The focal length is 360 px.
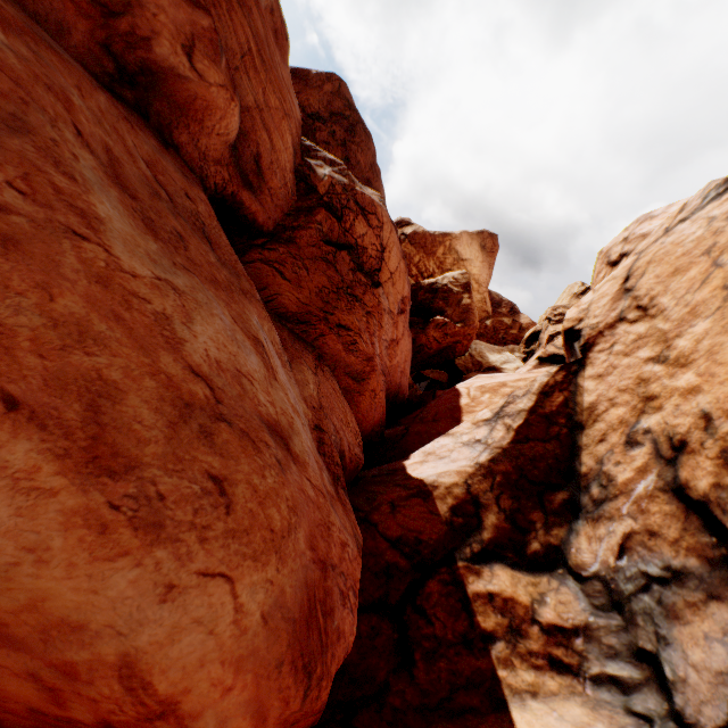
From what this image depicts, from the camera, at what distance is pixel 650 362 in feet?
34.8

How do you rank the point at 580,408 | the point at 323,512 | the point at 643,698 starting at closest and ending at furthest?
the point at 323,512, the point at 643,698, the point at 580,408

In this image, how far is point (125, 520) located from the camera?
3977 mm

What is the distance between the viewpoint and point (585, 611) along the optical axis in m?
9.45

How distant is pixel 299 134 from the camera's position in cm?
2083

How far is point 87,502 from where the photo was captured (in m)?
3.85

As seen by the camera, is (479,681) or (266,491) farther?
(479,681)

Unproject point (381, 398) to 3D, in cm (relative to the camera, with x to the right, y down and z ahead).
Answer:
(81, 159, 1670)

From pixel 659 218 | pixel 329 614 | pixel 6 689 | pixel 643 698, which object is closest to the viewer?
pixel 6 689

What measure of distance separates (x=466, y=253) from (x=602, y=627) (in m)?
52.5

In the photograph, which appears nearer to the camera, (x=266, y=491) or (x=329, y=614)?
(x=266, y=491)

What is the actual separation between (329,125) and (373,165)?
19.3ft

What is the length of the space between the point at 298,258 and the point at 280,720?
15514 millimetres

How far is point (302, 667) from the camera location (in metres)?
5.02

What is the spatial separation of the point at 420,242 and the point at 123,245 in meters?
53.8

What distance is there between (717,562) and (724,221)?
29.5 feet

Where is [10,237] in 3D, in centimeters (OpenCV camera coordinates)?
(-415, -149, 428)

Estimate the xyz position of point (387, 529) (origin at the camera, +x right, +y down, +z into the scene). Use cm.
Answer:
(66, 472, 1038)

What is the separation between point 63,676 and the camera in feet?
12.7

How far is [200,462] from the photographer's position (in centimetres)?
481

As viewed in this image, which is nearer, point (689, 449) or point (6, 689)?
point (6, 689)

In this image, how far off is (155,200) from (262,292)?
6.62m

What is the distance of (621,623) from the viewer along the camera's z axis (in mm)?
8844
